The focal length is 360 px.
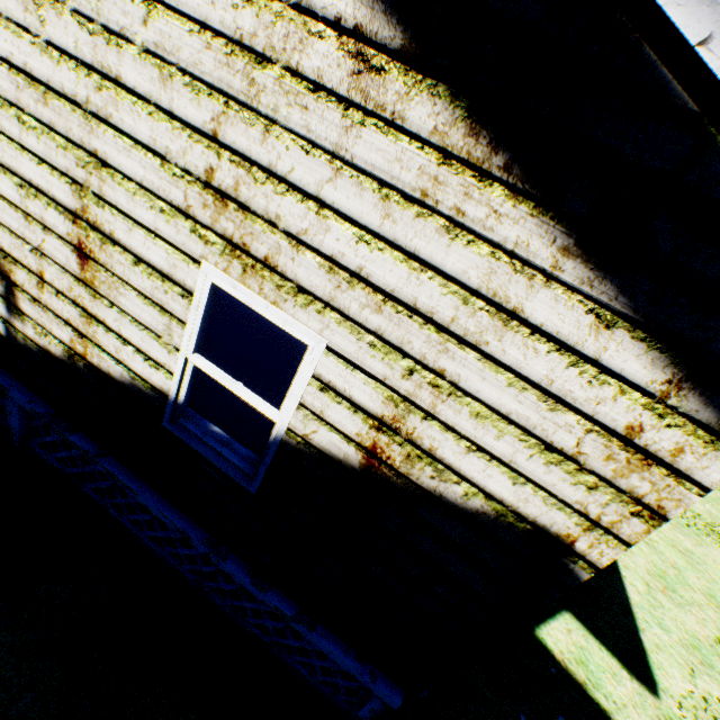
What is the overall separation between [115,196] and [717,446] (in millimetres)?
3866

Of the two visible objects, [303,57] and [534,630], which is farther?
[534,630]

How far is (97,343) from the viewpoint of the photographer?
10.4 ft

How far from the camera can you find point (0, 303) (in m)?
3.52

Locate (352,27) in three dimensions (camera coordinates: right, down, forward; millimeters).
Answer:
(-35, -1570, 1700)

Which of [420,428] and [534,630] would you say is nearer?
[420,428]

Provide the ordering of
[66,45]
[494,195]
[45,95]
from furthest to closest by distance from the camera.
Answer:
1. [45,95]
2. [66,45]
3. [494,195]

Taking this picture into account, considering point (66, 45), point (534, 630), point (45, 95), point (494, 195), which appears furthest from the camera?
point (534, 630)

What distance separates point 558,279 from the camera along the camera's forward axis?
1.72m

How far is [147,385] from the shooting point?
3.10 metres

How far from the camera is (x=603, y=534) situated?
80.3 inches

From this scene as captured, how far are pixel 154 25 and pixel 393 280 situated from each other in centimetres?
200

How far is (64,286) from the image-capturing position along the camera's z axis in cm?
308

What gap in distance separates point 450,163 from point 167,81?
178cm

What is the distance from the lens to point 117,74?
2.24m

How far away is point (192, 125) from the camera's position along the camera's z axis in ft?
7.10

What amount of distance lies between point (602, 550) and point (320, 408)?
188 cm

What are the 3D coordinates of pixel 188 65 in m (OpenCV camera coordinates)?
(-0.98, -1.68, 2.05)

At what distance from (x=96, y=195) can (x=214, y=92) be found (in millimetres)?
1275

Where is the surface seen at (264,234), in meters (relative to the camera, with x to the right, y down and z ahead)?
(-0.59, -0.77, 2.22)

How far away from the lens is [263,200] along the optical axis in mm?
2150

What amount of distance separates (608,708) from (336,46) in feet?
26.3
